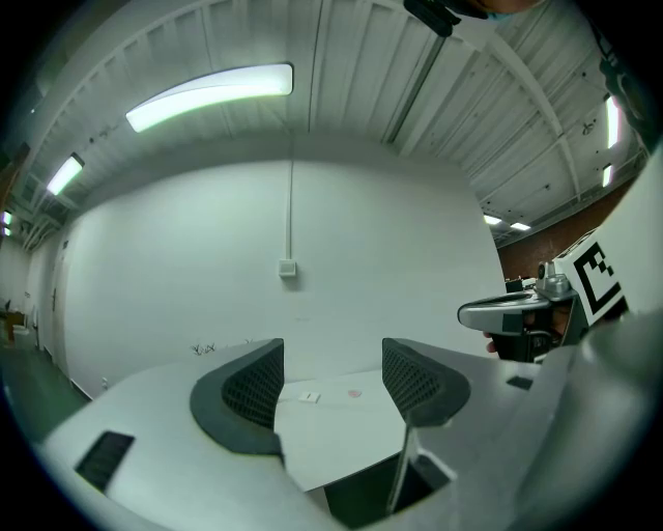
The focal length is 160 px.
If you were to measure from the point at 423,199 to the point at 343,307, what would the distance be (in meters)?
1.08

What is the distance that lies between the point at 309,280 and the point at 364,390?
58.8 centimetres

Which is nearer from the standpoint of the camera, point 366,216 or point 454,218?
point 366,216

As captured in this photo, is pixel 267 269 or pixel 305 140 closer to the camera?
pixel 267 269

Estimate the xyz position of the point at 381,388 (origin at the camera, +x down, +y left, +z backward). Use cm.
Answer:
(53.2, -20.2, -55.0)

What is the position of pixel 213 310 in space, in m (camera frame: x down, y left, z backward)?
(0.252, 0.646, -0.704)

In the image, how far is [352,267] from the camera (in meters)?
0.89

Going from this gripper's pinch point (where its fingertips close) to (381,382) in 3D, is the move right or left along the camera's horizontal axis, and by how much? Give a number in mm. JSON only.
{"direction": "right", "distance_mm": 209}

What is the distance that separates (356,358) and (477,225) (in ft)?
5.39

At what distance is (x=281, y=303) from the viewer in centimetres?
77.8

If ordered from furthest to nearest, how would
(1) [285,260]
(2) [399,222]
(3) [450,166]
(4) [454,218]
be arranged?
(3) [450,166] → (4) [454,218] → (2) [399,222] → (1) [285,260]

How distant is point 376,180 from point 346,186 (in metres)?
0.27

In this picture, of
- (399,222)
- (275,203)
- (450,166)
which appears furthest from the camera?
(450,166)

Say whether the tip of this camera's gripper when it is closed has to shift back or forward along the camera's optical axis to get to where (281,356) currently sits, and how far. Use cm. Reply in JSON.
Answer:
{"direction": "back", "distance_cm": 2.3}

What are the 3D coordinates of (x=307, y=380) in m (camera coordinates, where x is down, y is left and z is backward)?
(0.594, 0.138, -0.688)

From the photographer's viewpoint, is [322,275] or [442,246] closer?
[322,275]

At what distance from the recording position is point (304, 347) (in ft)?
2.42

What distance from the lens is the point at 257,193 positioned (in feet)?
3.03

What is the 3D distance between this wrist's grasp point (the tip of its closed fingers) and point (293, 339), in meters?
0.74

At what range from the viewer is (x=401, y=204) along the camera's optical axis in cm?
108.6

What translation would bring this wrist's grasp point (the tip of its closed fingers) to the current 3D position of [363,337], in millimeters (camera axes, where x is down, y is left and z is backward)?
(346, -148, -685)

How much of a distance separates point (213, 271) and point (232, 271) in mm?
118

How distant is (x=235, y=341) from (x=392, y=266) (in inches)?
38.66

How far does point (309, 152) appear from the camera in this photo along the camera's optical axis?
3.583 ft

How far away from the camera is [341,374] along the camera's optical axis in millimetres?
724

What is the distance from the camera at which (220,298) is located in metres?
0.73

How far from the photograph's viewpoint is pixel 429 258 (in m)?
1.00
